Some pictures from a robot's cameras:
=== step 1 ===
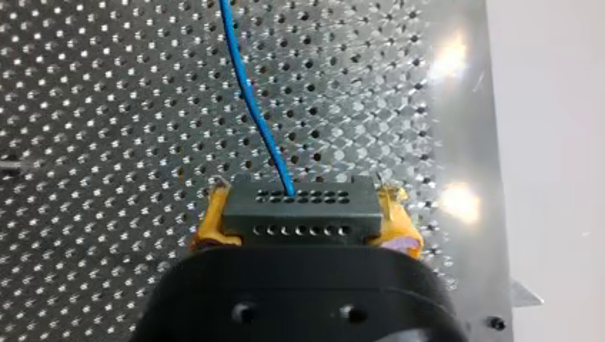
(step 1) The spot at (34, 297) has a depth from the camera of 0.381 metres.
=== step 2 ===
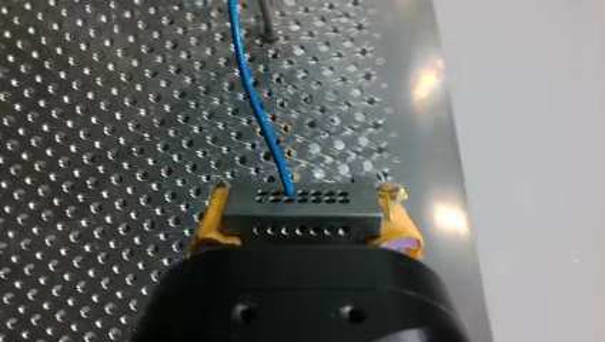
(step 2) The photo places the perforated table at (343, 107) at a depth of 0.352 metres.
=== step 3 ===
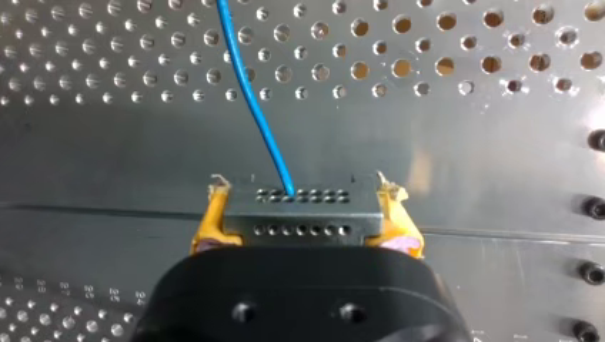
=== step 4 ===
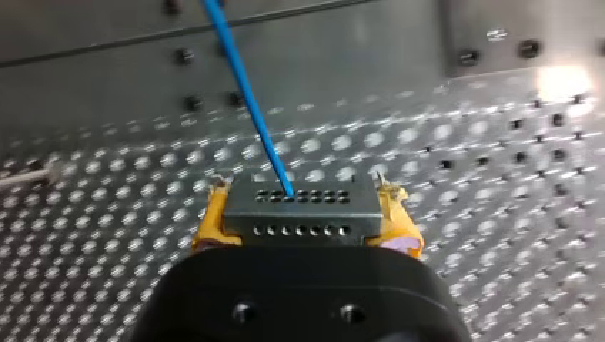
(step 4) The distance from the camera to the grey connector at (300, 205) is 0.116 metres.
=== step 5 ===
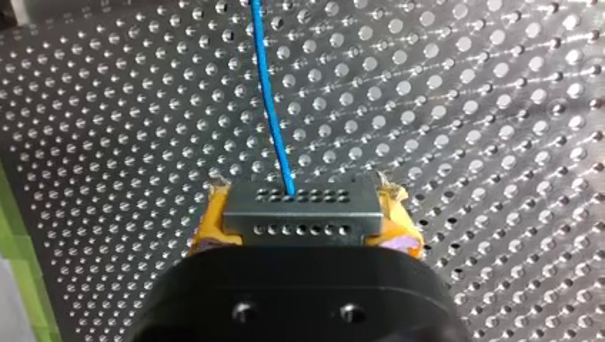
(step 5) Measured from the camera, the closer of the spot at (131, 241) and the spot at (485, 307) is the spot at (485, 307).
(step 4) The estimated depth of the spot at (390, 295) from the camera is 0.077 metres.
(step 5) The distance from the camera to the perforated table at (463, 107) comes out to 0.282 metres.
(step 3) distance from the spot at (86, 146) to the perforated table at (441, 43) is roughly 0.217 metres
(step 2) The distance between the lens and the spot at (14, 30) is 0.363 metres.
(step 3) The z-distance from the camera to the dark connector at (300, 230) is 0.115 metres.
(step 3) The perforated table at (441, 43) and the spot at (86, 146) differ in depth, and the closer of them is the perforated table at (441, 43).
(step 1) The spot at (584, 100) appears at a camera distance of 0.377 metres.
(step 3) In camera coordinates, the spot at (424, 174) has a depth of 0.216 metres.
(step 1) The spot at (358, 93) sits 0.373 metres from the camera.
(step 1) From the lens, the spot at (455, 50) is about 0.375 metres away.
